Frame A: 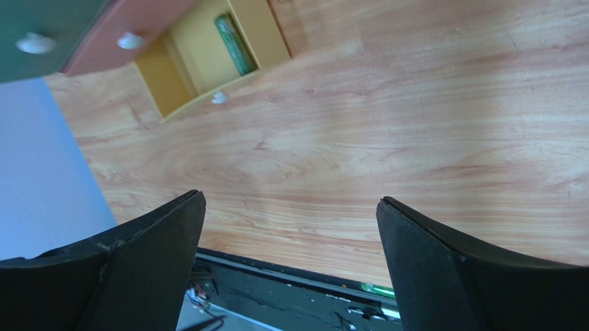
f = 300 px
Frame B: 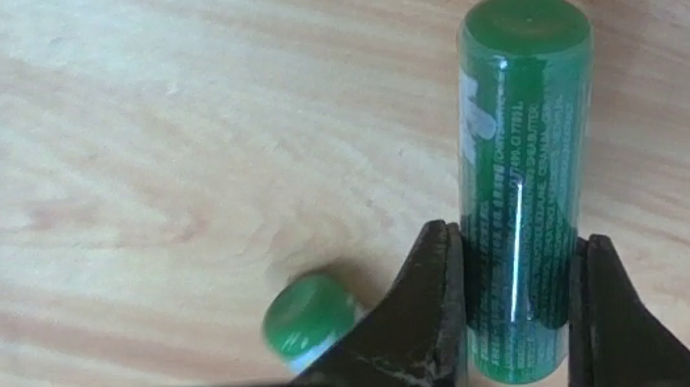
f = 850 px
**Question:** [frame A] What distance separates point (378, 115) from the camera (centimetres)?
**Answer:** 29.4 centimeters

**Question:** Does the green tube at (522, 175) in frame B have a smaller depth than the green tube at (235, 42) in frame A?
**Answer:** yes

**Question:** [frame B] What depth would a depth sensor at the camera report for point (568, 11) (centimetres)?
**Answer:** 11.1 centimeters

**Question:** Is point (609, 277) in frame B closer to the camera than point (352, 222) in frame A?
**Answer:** yes

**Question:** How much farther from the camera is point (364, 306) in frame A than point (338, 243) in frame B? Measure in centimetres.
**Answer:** 23.2 centimeters

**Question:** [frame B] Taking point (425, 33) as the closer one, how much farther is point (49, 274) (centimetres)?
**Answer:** 4.7 centimeters

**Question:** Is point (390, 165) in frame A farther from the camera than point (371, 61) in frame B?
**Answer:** yes

